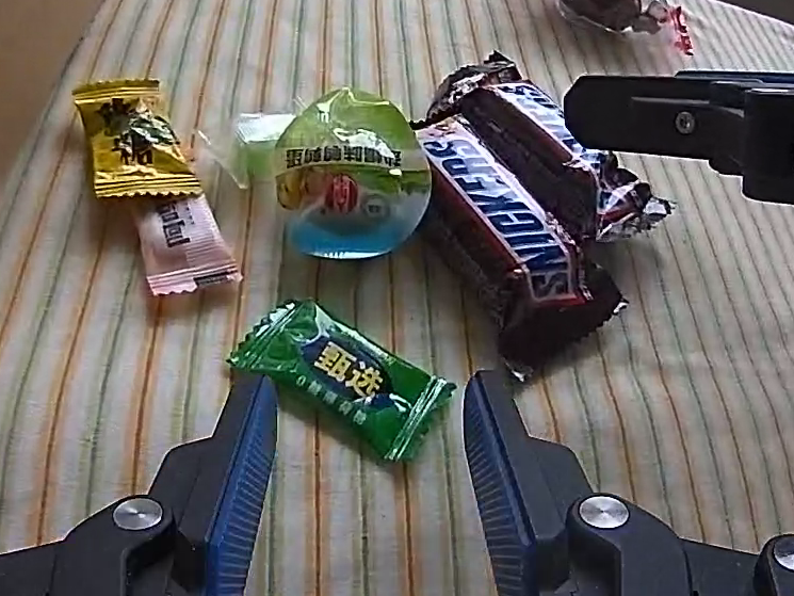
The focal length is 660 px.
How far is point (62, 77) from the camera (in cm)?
18.8
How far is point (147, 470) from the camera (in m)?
0.12
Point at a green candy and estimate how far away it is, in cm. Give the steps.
Position in the image: (339, 376)
Opposite edges: (252, 324), (428, 428)
Size in pixels = √((428 - 252)² + (428 - 324)²) = 204 px
Real size ≈ 4.6 cm
Distance from the camera = focal length × real size / size in pixels = 660 × 4.6 / 204 = 14.9 cm
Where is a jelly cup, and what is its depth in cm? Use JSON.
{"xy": [344, 177], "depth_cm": 16.0}
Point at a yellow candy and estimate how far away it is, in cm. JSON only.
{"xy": [131, 142], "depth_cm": 16.6}
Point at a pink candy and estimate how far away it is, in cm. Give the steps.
Position in the image: (185, 246)
Opposite edges: (142, 256), (223, 237)
Size in pixels = √((223 - 142)² + (256 - 237)²) = 83 px
Real size ≈ 2.1 cm
Distance from the camera = focal length × real size / size in pixels = 660 × 2.1 / 83 = 16.7 cm
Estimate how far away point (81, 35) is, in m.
0.20
